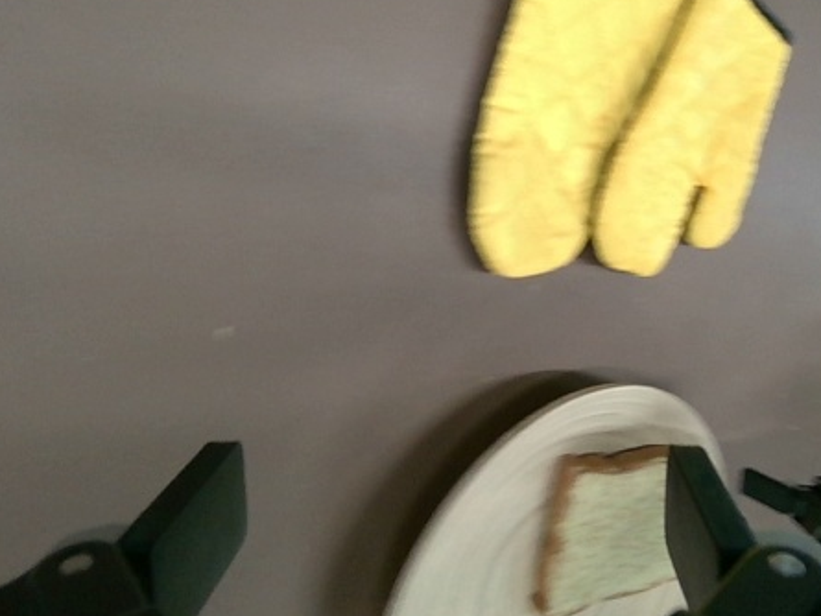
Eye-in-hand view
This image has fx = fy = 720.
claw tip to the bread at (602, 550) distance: 0.385 m
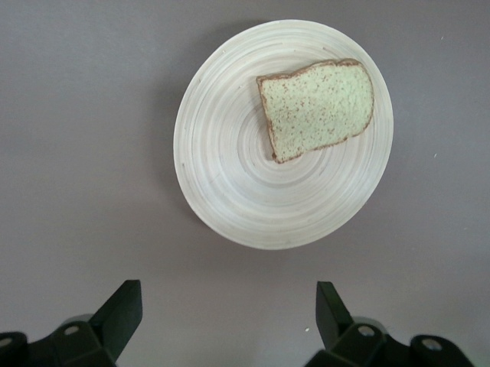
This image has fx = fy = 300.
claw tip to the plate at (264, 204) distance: 0.278 m
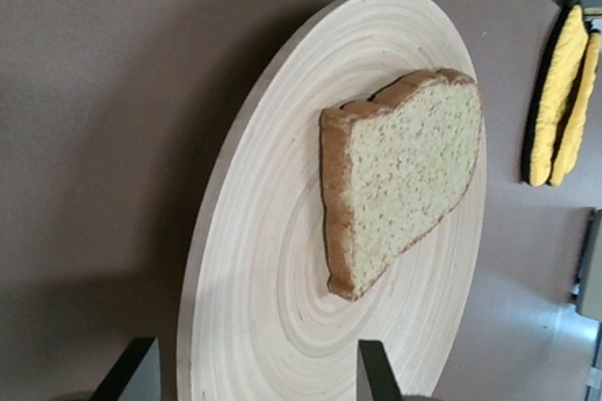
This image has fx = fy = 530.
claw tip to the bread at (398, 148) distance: 0.179 m
